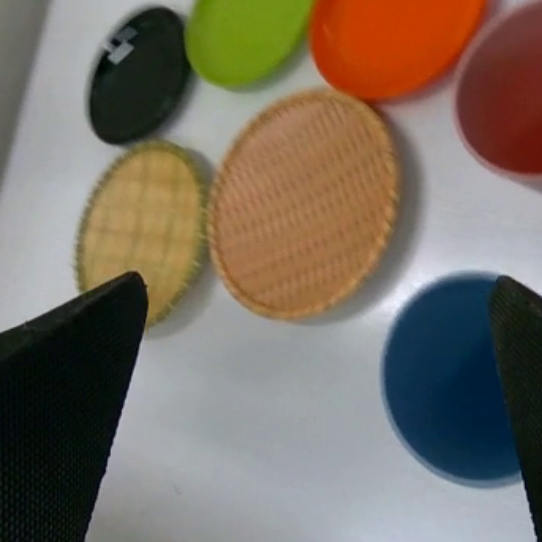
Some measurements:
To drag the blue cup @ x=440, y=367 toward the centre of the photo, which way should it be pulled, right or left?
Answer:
left
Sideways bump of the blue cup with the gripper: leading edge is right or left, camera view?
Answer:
right
